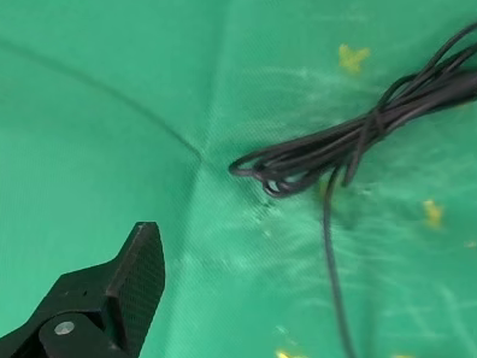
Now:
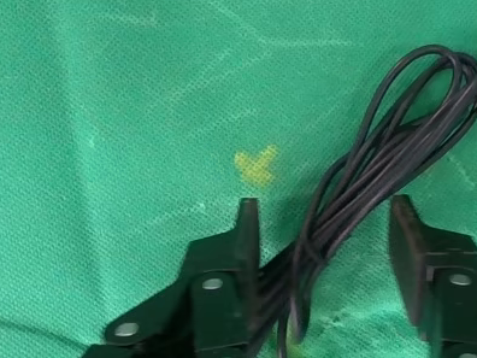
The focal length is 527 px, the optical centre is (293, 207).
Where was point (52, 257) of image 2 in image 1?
[186, 68]
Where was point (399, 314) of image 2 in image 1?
[407, 201]
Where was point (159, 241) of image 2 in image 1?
[266, 86]
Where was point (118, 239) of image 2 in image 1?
[238, 73]
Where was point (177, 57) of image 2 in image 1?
out of view
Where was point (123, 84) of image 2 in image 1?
out of view
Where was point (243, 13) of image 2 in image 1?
out of view
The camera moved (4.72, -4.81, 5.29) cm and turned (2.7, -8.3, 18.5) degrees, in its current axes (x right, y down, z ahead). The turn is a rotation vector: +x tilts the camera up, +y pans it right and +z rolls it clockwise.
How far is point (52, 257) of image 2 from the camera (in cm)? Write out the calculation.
Match in image 1: (186, 68)
Lens distortion: small
With the camera's turn undone = (186, 68) rotated by (-2.7, 8.3, -18.5) degrees = (230, 124)
Shift in x = 230 - 52 = 178 px
Pixels from centre = 230 - 293 = -63 px
Depth = (focal length * move right - pixels from centre * move ahead) / shift = (527 * 4.72 - (-63) * 5.29) / 178 = (2487.44 - (-333.27)) / 178 = 2820.71 / 178 = 15.8 cm
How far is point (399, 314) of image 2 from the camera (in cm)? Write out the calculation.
Match in image 1: (407, 201)
Lens distortion: small
With the camera's turn undone = (407, 201) rotated by (-2.7, 8.3, -18.5) degrees = (484, 176)
Shift in y = 176 - 314 = -138 px
Pixels from centre = 176 - 207 = -31 px
Depth = (focal length * move down - pixels from centre * move ahead) / shift = (527 * (-4.81) - (-31) * 5.29) / (-138) = (-2534.87 - (-163.99)) / (-138) = -2370.88 / (-138) = 17.2 cm
